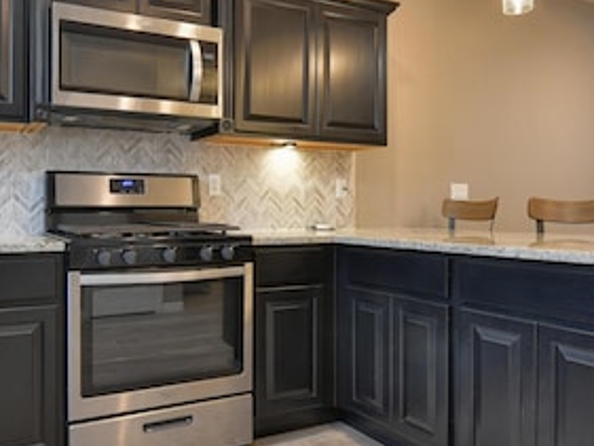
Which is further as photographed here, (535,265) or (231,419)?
(231,419)

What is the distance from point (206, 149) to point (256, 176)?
1.13 ft

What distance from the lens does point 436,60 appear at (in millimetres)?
3729

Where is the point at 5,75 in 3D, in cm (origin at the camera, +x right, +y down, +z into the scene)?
(-112, -57, 196)

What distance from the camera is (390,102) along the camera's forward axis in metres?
3.51

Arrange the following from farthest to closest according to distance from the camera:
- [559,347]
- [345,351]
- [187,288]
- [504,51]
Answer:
[504,51] > [345,351] > [187,288] > [559,347]

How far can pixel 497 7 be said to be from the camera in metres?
3.99

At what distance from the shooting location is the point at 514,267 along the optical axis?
6.28 ft

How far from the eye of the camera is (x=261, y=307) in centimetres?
244

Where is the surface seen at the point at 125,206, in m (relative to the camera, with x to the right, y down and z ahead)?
(-0.80, -0.08, 2.47)

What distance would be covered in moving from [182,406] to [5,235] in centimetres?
105

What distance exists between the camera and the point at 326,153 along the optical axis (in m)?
3.26

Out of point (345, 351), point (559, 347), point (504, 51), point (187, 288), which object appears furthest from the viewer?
point (504, 51)

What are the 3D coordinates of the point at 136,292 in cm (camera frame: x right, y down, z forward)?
(-63, 27, 207)

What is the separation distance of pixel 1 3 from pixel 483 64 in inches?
123

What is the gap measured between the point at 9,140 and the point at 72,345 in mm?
979

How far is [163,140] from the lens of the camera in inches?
105

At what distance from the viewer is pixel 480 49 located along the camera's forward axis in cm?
395

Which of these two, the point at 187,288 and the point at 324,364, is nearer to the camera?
the point at 187,288

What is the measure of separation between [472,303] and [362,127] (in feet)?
4.08

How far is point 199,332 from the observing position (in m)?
2.25

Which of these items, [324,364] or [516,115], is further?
[516,115]

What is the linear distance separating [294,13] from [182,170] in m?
0.94
